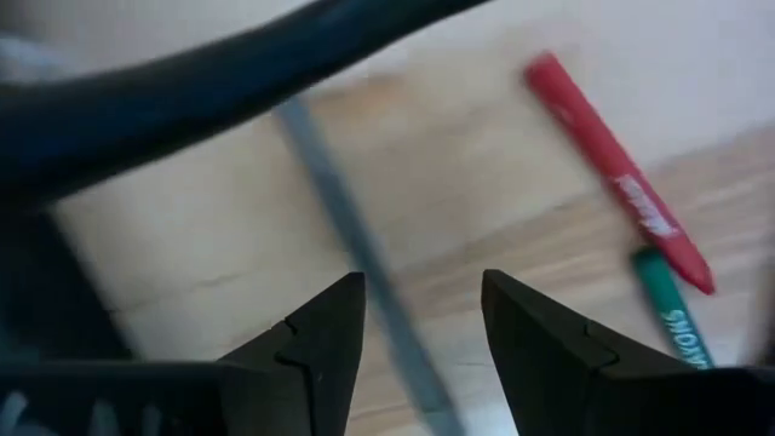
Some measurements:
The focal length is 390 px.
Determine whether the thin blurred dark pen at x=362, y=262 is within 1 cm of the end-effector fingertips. No.
